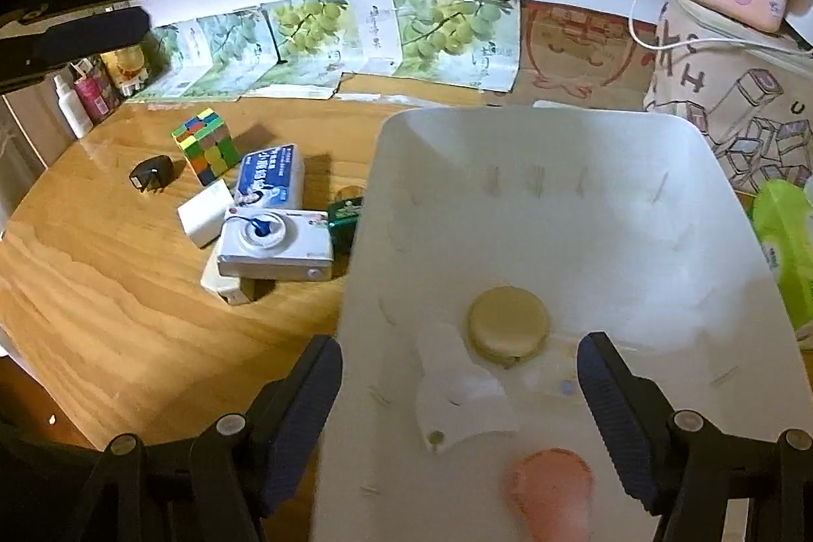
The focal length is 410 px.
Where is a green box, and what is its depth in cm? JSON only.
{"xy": [345, 214], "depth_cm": 29.2}
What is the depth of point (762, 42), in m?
0.23
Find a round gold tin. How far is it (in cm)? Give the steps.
Position in the image: (507, 322)
Edge pixels: (468, 309), (546, 341)
Apparent size = √((546 − 468)² + (341 − 309)²) = 84 px
True size ≈ 5.5 cm
Distance = focal length × true size / apparent size = 410 × 5.5 / 84 = 26.8 cm
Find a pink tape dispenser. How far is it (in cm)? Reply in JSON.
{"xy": [552, 501], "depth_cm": 18.8}
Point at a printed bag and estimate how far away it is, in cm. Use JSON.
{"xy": [754, 121], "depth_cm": 28.7}
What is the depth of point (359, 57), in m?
0.52
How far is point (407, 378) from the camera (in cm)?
24.9
